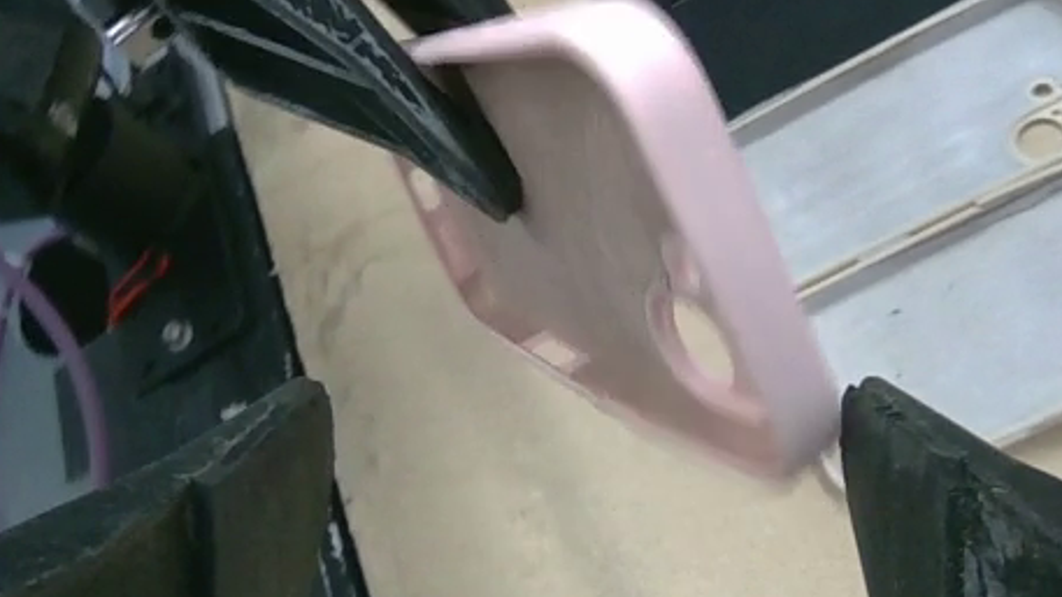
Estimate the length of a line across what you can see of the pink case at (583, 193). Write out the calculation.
True span ~ 7.2 cm
Edge pixels: (509, 20), (688, 437)
Apparent span = sqrt((688 - 509)**2 + (437 - 20)**2) = 454 px
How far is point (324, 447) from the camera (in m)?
0.145
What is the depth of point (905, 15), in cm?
38.1
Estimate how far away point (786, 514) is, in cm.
33.4
